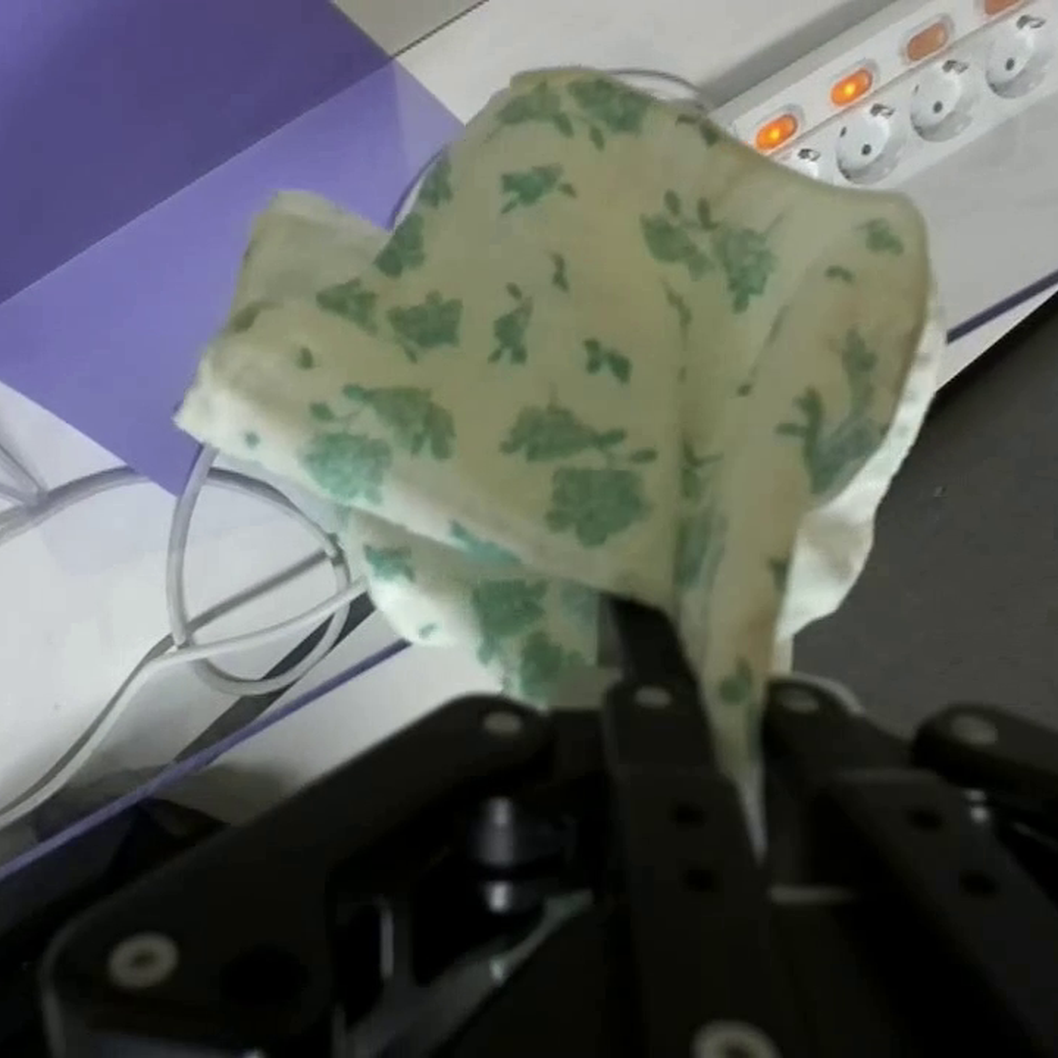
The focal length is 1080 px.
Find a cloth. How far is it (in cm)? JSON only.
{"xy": [587, 379], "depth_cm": 16.2}
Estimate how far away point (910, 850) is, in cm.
9.3
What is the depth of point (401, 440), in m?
0.158
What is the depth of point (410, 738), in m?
0.118
